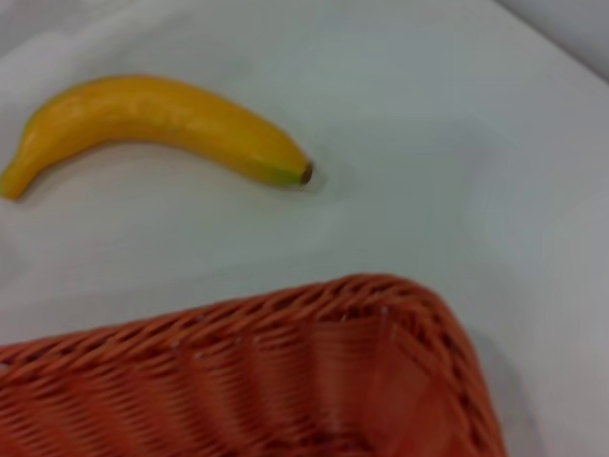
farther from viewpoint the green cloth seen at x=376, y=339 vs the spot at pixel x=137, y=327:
green cloth not visible
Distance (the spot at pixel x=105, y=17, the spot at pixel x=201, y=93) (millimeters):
145
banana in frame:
yes
